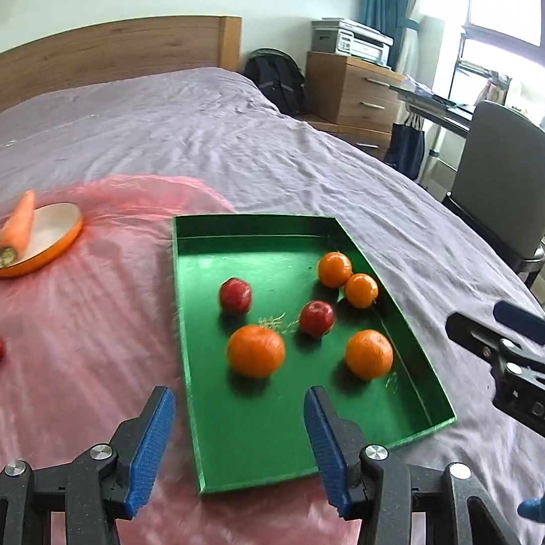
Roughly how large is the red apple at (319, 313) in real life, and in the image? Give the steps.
Actual size ≈ 3.3 cm
Endpoints: (307, 333), (326, 302)
Size in the image = √((326 - 307)² + (333 - 302)²) = 36 px
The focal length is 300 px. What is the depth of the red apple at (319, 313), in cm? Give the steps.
Distance from the camera = focal length · actual size / size in the image = 300 · 3.3 / 36 = 27.5 cm
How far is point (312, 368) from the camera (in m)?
0.262
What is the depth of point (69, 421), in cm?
20.1
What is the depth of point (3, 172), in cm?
55.7
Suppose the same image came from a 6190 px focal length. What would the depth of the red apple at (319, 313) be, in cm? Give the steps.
Distance from the camera = focal length · actual size / size in the image = 6190 · 3.3 / 36 = 567.4 cm
